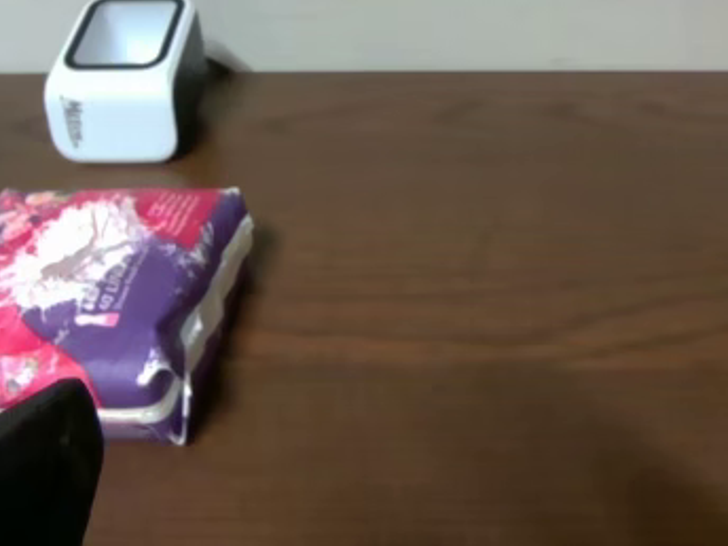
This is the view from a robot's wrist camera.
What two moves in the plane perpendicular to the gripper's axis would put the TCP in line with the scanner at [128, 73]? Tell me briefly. Move the gripper 19.8 centimeters left and 5.1 centimeters down.
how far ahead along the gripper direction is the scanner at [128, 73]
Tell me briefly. Approx. 36.6 centimeters.
